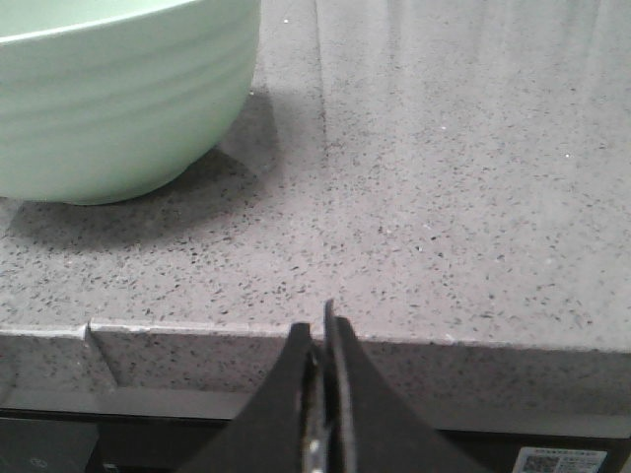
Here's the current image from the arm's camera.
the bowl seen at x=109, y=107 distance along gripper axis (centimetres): 9
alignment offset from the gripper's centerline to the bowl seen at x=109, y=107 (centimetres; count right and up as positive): -8, 5
